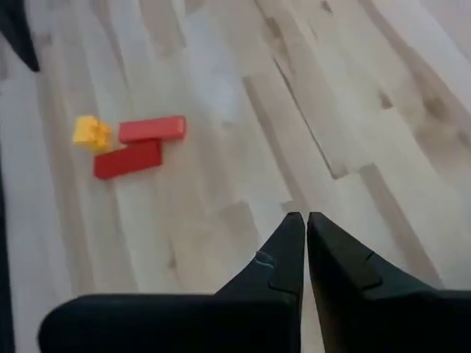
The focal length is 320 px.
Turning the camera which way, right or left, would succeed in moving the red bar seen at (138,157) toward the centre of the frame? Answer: left
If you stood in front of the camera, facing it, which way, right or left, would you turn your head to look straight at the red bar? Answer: right
